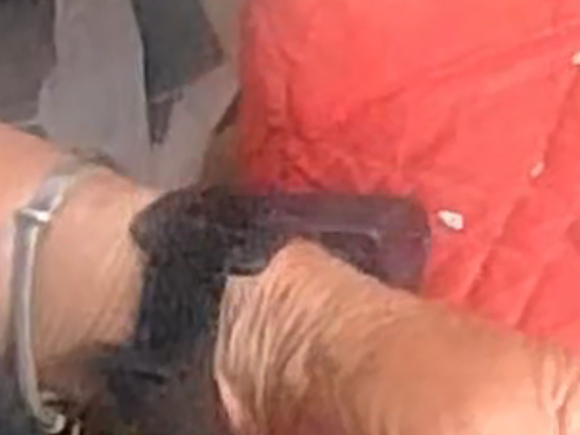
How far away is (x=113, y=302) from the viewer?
1.113 feet

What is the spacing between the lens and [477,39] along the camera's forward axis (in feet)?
1.448

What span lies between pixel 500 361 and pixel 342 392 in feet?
0.113

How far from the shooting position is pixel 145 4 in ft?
3.318

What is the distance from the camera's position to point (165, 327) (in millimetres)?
334

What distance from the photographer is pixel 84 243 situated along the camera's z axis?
343mm

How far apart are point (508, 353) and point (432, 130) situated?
14.7cm

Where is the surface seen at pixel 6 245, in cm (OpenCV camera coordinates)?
(-6.7, 0.7, 34.4)

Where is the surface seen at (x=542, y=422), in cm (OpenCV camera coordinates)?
(5.1, 4.2, 28.4)

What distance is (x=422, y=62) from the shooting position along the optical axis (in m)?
0.439

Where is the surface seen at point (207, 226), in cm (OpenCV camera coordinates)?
(-1.9, 0.2, 33.7)

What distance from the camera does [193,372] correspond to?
13.23 inches

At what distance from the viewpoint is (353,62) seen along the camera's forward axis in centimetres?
44.5

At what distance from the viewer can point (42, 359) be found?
35.0cm
